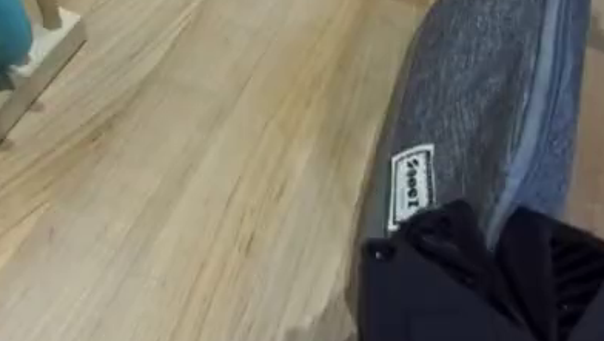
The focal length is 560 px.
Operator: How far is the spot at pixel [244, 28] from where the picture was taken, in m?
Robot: 0.322 m.
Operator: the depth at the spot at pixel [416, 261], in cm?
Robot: 13.7 cm.
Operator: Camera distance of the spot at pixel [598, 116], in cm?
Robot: 33.3 cm.
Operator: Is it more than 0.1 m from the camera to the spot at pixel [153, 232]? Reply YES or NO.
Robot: YES.
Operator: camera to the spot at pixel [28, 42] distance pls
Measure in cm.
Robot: 23.4 cm.
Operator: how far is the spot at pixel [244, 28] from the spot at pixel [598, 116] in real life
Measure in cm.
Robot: 22.0 cm.
